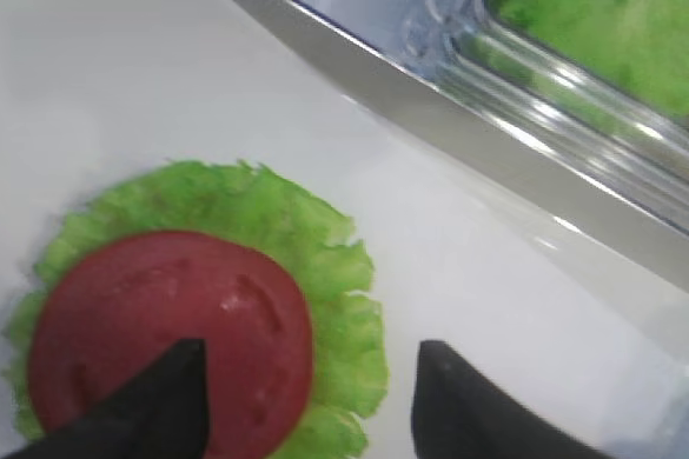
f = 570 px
> pointing line of jaws within 3 centimetres of the tomato
A. No
B. Yes
A
> Please tell me the depth of the tomato as seen from the camera.
A. 52.8 centimetres
B. 30.1 centimetres
C. 17.1 centimetres
C
